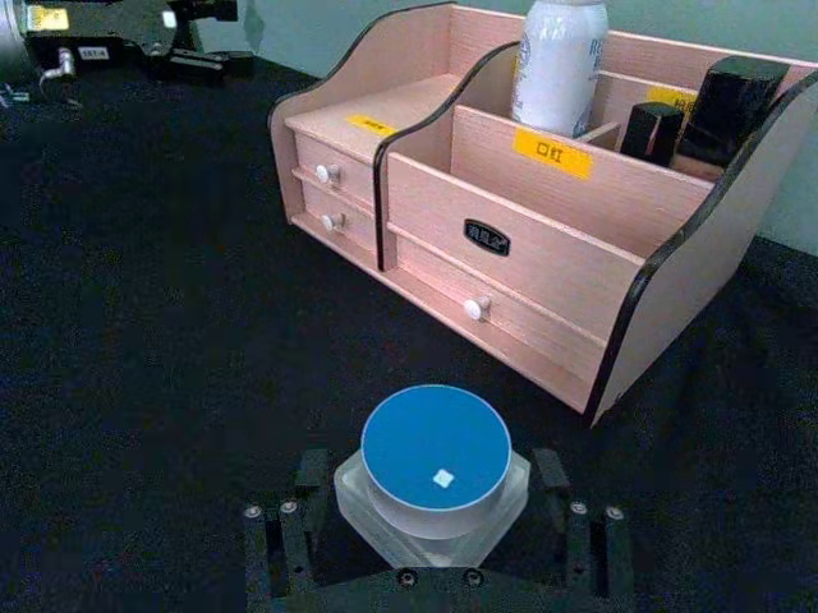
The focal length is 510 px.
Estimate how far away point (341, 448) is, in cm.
24.9
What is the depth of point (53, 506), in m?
0.23
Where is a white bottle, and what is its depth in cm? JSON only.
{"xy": [566, 31], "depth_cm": 25.4}
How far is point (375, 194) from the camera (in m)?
0.31
